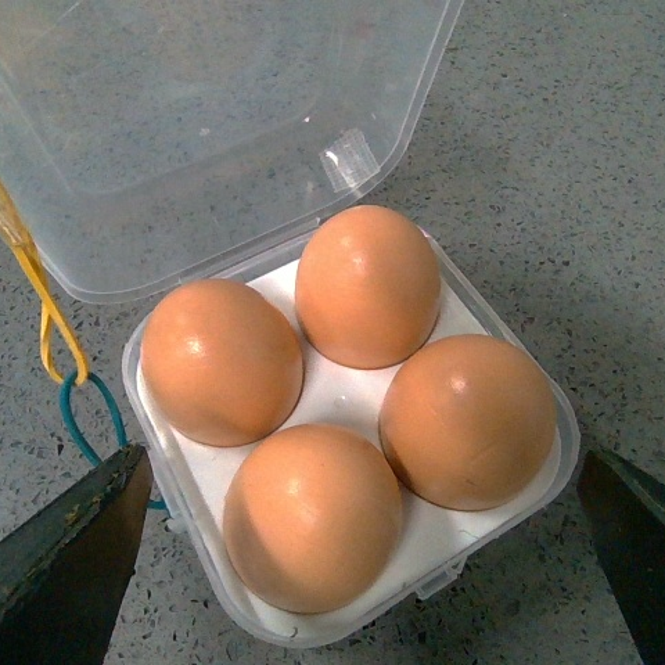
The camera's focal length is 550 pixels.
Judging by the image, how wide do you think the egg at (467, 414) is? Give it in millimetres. Around 38mm across.
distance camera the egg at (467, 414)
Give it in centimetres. It's about 11.9cm away.
